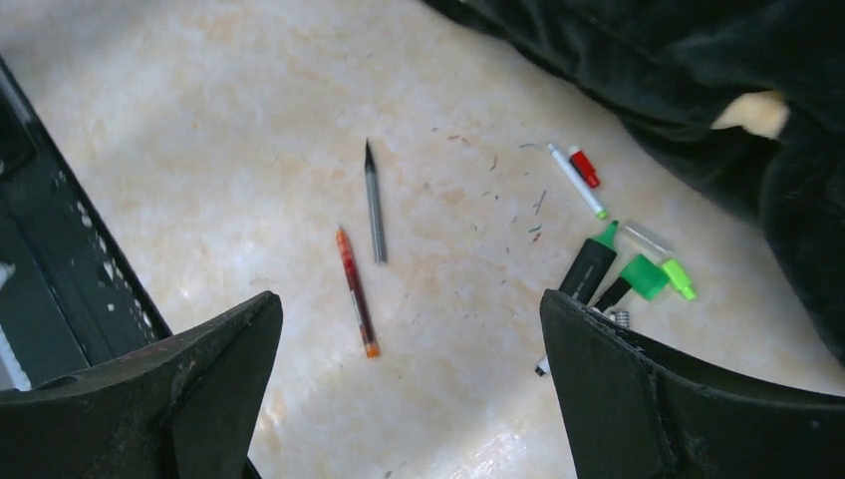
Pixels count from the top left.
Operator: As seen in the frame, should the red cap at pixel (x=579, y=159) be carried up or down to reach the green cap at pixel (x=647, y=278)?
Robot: down
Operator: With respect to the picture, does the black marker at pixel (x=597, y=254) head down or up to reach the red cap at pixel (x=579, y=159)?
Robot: up
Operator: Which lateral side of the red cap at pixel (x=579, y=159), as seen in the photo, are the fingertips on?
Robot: left
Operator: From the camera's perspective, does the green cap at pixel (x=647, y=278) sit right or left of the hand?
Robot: right
